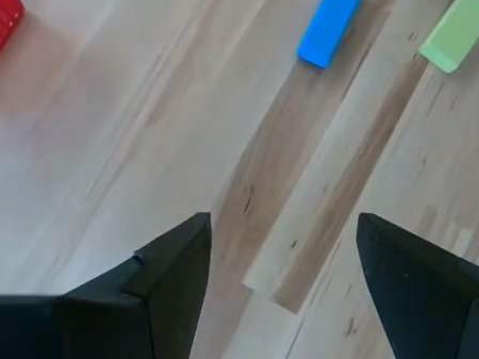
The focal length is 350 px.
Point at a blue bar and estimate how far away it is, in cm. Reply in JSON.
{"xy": [334, 18], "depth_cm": 24.7}
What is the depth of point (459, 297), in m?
0.063
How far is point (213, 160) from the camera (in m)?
0.247
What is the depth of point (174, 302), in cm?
6.8
